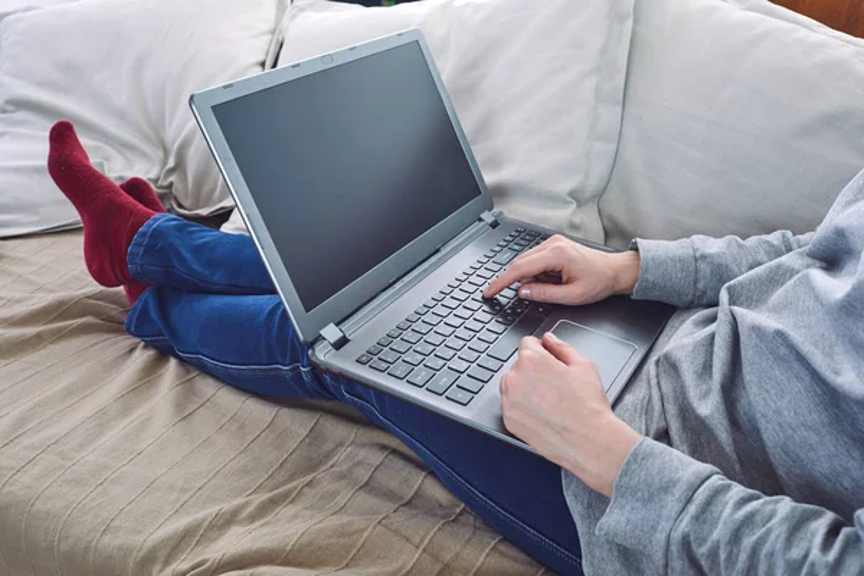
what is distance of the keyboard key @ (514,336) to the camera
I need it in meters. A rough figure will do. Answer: approximately 1.11 m
